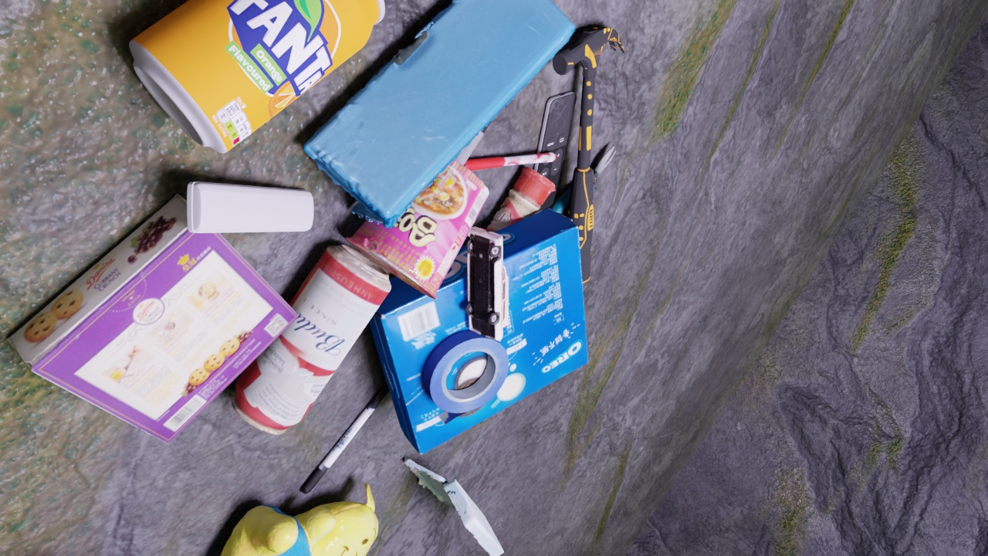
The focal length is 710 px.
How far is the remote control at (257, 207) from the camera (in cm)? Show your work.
Edge pixels: (186, 207), (313, 207)
Real size across the view ≈ 9.3 cm
Apparent size = 313 − 186 = 127 px
Distance = focal length × real size / apparent size = 710 × 9.3 / 127 = 52.0 cm
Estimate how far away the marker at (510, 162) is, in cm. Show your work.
Edge pixels: (464, 165), (557, 156)
Real size across the view ≈ 9.8 cm
Apparent size = √((557 − 464)² + (165 − 156)²) = 93 px
Distance = focal length × real size / apparent size = 710 × 9.8 / 93 = 74.8 cm
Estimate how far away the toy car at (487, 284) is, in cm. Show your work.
Edge pixels: (488, 231), (486, 336)
Real size across the view ≈ 10.2 cm
Apparent size = √((488 − 486)² + (336 − 231)²) = 105 px
Distance = focal length × real size / apparent size = 710 × 10.2 / 105 = 69.0 cm
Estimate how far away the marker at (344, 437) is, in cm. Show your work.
Edge pixels: (386, 389), (302, 493)
Real size across the view ≈ 15.2 cm
Apparent size = √((386 − 302)² + (493 − 389)²) = 134 px
Distance = focal length × real size / apparent size = 710 × 15.2 / 134 = 80.5 cm
